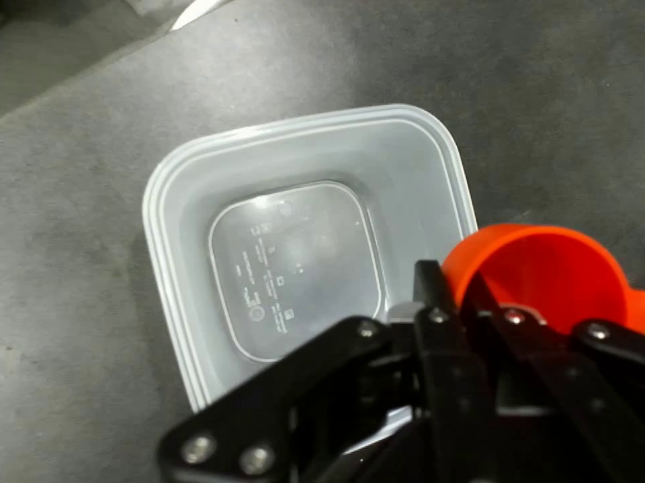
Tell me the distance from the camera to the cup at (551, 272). I'd estimate 18 cm.
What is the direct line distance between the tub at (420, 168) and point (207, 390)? About 17 cm apart.
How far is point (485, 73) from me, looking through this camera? About 39 cm from the camera.
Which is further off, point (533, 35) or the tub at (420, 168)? I think point (533, 35).
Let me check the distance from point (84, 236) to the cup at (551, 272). 26 cm or so.
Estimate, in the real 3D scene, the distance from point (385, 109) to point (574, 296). Approximately 14 cm.
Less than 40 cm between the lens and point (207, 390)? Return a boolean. True
